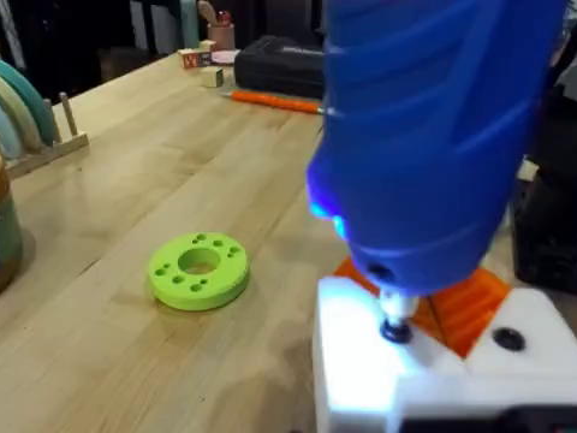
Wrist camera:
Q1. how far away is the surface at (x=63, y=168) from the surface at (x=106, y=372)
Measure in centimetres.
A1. 32.9 centimetres

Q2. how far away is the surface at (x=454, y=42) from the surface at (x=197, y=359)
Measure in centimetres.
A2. 29.7 centimetres

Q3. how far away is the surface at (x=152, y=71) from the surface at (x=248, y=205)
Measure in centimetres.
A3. 51.4 centimetres

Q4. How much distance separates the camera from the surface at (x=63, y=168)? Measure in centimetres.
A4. 55.7 centimetres

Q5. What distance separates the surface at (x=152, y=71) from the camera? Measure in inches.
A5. 34.6 inches

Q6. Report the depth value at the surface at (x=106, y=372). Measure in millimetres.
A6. 321 millimetres

